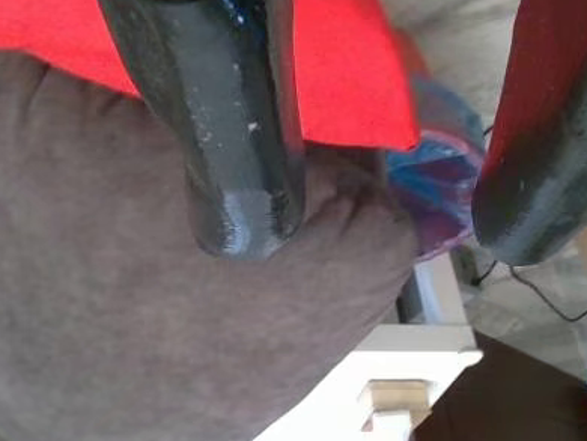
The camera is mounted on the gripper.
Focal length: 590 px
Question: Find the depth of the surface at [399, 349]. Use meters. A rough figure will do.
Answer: 0.86 meters

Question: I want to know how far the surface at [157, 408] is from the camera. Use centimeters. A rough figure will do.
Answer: 41 centimeters

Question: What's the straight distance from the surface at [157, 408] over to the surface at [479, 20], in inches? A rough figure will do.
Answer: 27 inches

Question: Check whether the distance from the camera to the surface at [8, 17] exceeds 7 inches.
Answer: Yes

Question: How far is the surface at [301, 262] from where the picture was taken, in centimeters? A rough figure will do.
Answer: 31 centimeters

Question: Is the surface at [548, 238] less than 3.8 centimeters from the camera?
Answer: No

